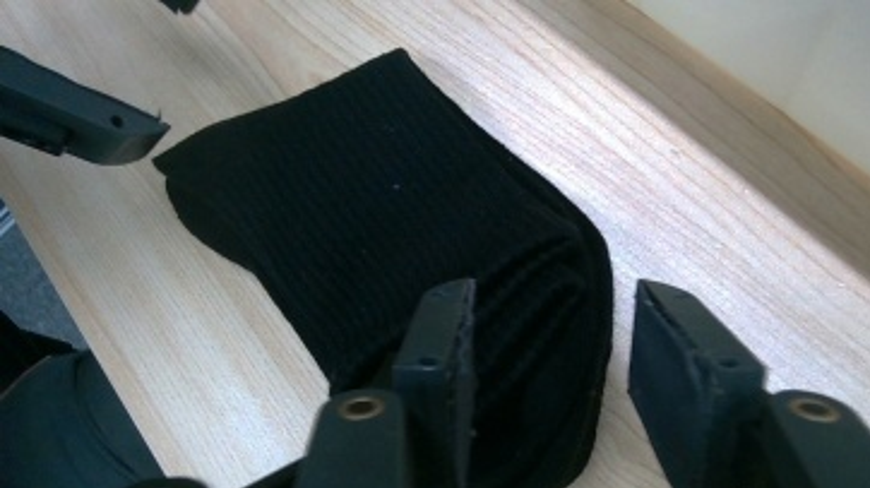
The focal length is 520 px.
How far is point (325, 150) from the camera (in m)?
0.17
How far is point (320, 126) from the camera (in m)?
0.17
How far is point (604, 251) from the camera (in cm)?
15.6
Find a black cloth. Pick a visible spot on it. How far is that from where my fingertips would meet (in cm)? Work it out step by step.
Where the fingertips would meet: pixel (549, 318), depth ≈ 11.2 cm
Black cloth: pixel (349, 188), depth ≈ 16.4 cm
Forward = object depth − fingertip depth = 16.4 − 11.2 = 5.2 cm
Right of the fingertips ≈ -5.9 cm
Down from the fingertips ≈ -3.8 cm
Distance = √(forward² + right² + down²) = √(5.2² + (-5.9)² + (-3.8)²) = 8.7 cm
